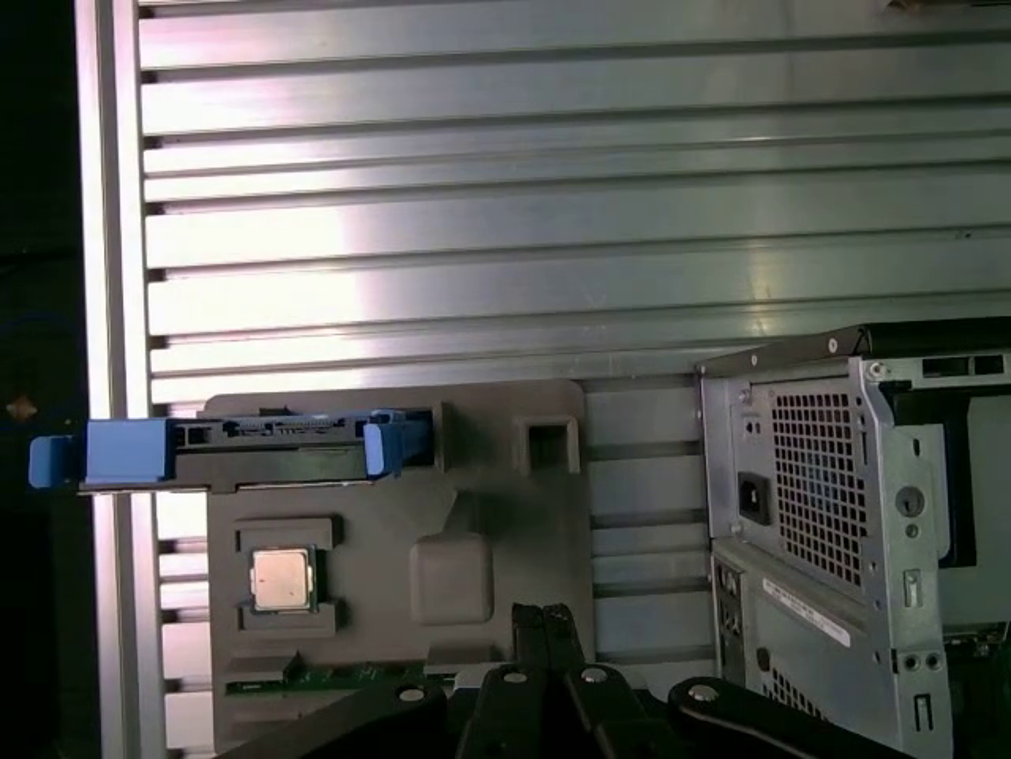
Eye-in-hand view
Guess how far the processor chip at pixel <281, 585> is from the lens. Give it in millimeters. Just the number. 339
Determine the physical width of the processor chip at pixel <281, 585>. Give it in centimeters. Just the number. 3.4
